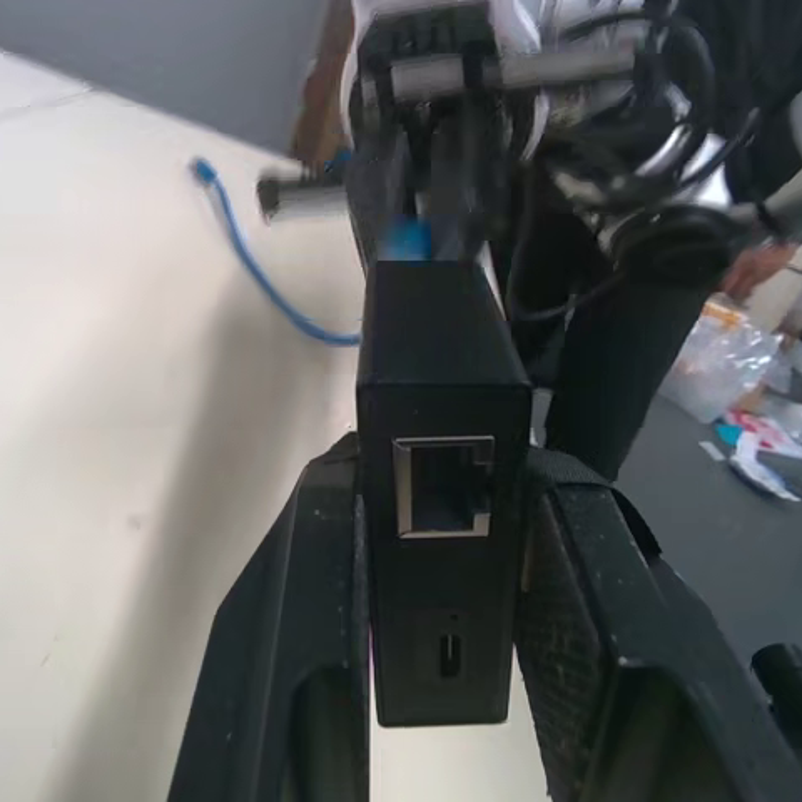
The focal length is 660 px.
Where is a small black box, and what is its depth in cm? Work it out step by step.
Position in the image: (441, 391)
Opposite edges: (363, 493), (518, 493)
Size in pixels = 518 − 363 = 155 px
Physical size ≈ 1.8 cm
Depth = focal length × physical size ÷ size in pixels = 660 × 1.8 ÷ 155 = 7.7 cm
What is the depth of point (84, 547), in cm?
20.7
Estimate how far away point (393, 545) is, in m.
0.079
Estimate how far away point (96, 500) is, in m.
0.224
